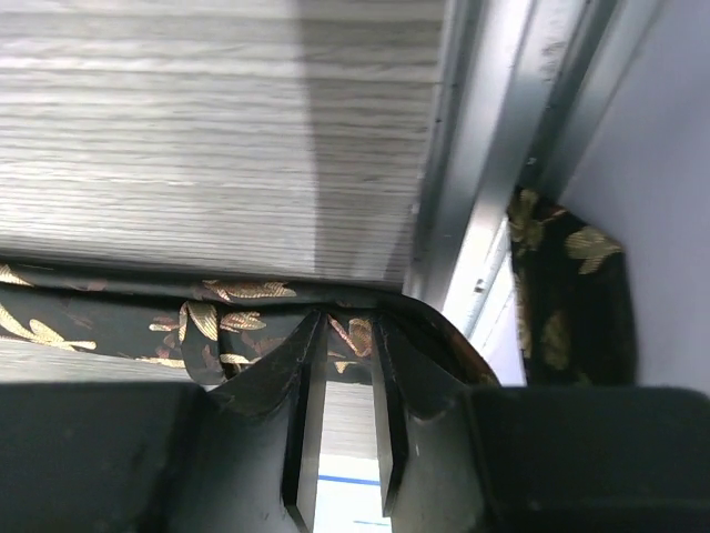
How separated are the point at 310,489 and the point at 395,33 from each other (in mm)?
97

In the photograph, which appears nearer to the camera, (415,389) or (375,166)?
(415,389)

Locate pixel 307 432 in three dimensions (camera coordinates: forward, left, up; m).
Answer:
(0.090, 0.010, -0.035)

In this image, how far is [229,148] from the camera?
0.335ft

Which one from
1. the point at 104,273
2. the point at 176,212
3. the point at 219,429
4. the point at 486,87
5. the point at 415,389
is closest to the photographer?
the point at 219,429

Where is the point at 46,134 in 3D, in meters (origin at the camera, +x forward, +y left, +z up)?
(0.104, 0.075, 0.032)

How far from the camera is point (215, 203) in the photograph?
0.117 metres

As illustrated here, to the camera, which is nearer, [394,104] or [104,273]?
[394,104]

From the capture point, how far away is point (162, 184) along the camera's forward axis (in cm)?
11.3

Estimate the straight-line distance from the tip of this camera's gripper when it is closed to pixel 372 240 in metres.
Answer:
0.037

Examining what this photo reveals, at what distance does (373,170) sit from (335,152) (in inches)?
0.39

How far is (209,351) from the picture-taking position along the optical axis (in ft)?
0.493

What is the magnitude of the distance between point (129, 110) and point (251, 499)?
0.085 meters

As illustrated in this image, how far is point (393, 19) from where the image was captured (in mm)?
76

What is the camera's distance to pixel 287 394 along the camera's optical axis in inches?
2.89

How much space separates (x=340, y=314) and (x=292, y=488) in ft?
0.236

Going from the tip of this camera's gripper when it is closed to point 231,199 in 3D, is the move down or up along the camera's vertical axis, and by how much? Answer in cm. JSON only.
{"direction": "up", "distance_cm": 3.6}

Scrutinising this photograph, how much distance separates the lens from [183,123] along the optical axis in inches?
3.84

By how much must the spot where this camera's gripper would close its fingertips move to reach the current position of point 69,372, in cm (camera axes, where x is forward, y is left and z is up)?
(6.8, 14.3, -3.6)

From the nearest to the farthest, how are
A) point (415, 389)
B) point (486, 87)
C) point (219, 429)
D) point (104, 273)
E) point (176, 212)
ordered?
point (219, 429) < point (415, 389) < point (486, 87) < point (176, 212) < point (104, 273)

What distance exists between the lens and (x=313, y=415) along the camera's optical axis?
0.341ft

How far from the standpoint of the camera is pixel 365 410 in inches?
8.89

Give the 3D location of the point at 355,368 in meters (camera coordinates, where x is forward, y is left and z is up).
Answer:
(0.157, 0.000, -0.037)

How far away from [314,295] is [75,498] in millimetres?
109

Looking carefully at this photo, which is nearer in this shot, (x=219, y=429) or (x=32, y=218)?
(x=219, y=429)

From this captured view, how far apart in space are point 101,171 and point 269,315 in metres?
0.064

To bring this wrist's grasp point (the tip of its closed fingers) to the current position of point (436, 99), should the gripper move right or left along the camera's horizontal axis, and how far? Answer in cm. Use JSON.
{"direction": "right", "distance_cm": 1.9}
